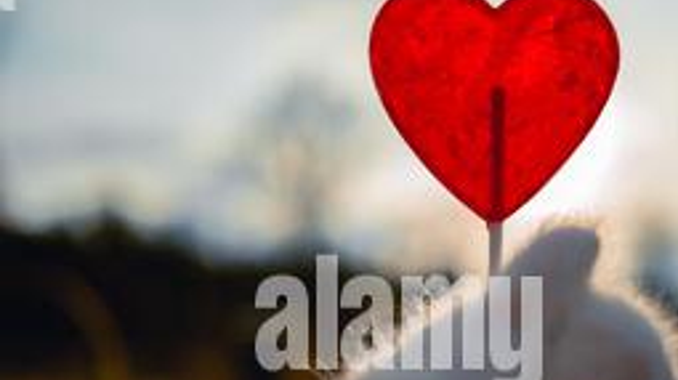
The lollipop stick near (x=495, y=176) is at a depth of 54.8 centimeters.
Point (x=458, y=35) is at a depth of 54.8 centimeters.
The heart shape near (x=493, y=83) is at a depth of 54.8 centimeters.
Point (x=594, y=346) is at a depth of 50.5 centimeters.
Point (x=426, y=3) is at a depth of 54.9 centimeters.
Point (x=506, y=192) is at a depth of 55.0 centimeters.
